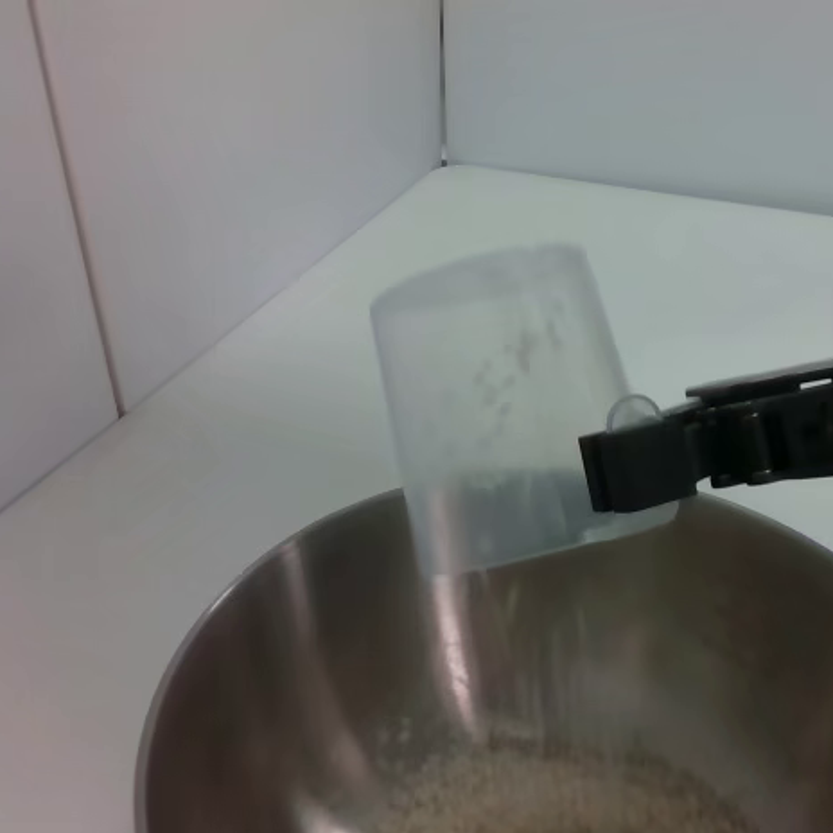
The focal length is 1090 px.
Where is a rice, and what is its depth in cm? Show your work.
Pixel: (562, 808)
Endpoints: (388, 805), (731, 805)
Apparent span = 731 - 388 = 343 px
Real span ≈ 11.2 cm
Distance = focal length * real span / apparent span = 1090 * 11.2 / 343 = 35.6 cm
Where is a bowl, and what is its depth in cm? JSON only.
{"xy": [255, 683], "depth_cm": 32.7}
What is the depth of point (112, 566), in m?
0.475
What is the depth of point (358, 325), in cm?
64.5
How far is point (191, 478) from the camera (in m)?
0.525
